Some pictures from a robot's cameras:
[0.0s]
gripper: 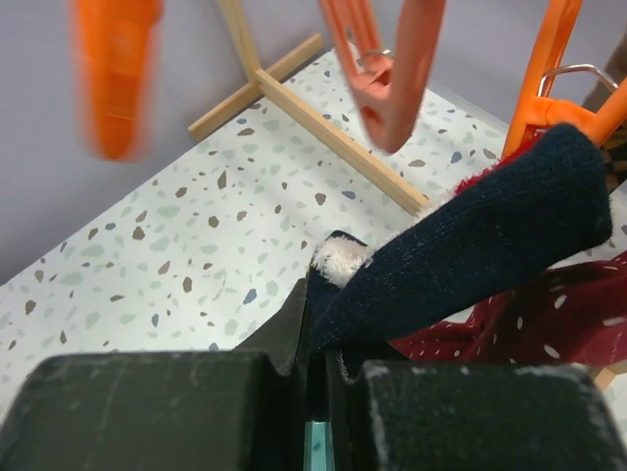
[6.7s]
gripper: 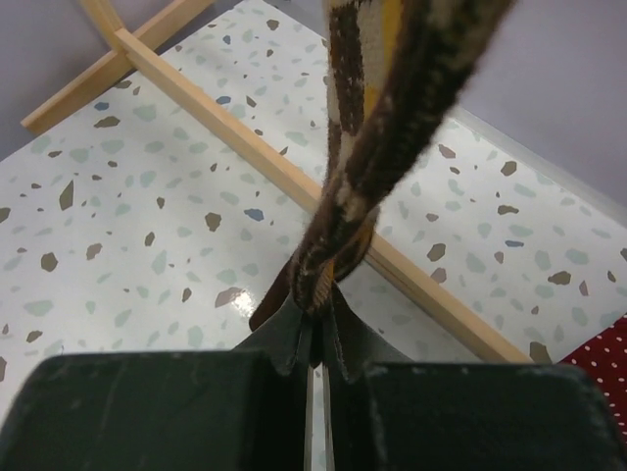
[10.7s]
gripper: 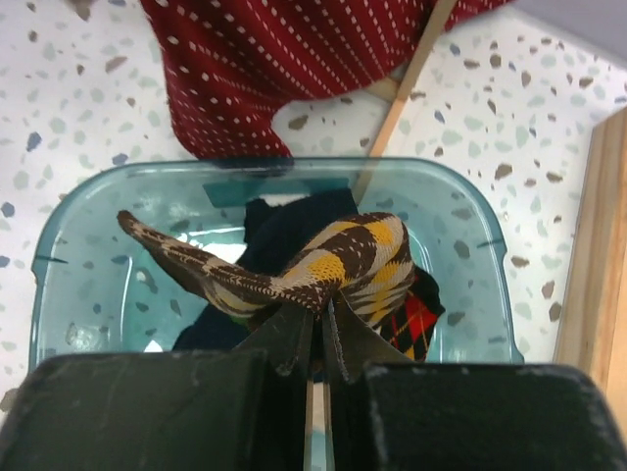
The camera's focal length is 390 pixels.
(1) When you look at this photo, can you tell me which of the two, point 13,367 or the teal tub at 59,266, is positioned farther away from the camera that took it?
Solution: point 13,367
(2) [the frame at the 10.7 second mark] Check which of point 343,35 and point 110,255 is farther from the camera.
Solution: point 110,255
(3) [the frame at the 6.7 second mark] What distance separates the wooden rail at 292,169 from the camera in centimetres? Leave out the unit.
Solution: 33.8
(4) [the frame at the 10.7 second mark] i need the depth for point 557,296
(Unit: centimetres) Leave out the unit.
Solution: 39.5
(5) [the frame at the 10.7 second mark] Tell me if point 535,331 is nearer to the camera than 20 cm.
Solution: No.
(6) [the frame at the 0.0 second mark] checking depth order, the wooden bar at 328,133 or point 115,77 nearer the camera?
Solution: point 115,77
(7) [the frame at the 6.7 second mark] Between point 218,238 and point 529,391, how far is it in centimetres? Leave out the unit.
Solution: 33.3
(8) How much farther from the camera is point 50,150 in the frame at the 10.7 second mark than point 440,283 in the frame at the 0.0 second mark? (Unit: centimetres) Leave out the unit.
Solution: 30.6
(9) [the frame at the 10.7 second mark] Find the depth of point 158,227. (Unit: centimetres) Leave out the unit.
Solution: 37.5
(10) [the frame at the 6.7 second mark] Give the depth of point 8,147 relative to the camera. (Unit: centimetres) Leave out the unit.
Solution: 40.1
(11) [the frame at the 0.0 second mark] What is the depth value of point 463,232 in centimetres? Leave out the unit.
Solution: 7.6
